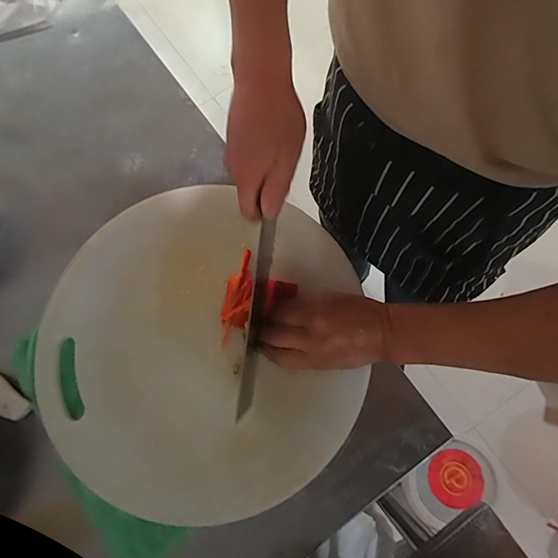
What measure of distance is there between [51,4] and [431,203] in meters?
0.67

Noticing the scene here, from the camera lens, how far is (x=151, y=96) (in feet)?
1.77

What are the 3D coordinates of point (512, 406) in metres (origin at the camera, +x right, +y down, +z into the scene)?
(0.720, 0.394, 1.150)

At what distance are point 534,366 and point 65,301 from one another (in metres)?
0.48

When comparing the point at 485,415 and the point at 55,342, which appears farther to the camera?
the point at 485,415

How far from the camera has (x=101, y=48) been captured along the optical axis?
0.57 m

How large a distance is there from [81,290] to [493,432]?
1202 millimetres

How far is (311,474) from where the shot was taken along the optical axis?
37.3 centimetres

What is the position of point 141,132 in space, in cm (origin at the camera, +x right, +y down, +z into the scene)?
(-19.5, -20.8, 52.8)

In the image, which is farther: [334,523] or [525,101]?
[334,523]

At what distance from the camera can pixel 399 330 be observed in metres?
0.35

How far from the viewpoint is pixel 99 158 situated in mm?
522

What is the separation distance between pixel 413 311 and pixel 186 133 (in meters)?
0.38

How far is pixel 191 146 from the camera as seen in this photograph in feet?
1.68

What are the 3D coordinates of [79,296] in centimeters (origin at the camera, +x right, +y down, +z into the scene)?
(-23.9, 2.1, 44.4)

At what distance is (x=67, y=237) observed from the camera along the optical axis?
494mm

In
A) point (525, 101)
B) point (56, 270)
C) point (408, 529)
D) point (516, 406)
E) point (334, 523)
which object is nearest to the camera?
point (525, 101)

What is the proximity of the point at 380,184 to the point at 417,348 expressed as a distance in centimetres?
17.4

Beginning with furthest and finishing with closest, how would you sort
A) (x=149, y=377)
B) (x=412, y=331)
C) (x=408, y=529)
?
(x=408, y=529) → (x=149, y=377) → (x=412, y=331)

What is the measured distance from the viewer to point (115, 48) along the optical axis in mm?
564

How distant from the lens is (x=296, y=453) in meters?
0.38

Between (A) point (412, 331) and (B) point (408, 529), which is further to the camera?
(B) point (408, 529)

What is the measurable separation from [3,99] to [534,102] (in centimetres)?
66.5
